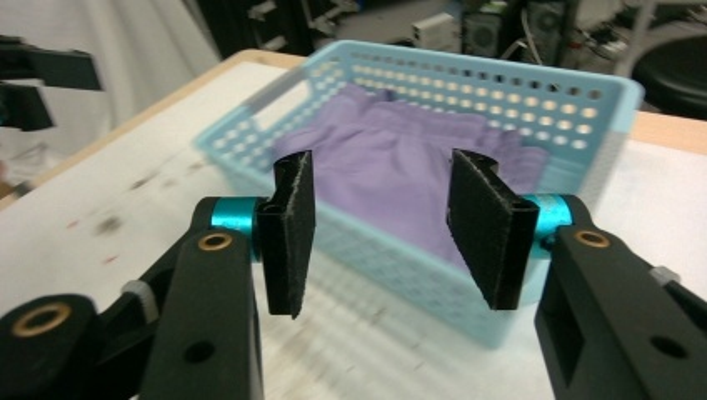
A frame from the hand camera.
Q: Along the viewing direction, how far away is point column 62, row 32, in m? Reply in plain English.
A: Point column 62, row 32 is at a depth of 1.368m.
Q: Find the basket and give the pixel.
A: column 466, row 92
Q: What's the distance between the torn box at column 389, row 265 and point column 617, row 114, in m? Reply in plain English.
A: I don't see any torn box in this image.
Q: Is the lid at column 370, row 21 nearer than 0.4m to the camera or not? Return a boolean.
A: No lid in view, so I can't say.
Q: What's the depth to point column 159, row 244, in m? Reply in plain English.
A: In this image, the depth of point column 159, row 244 is roughly 0.355m.
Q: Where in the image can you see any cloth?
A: column 392, row 157
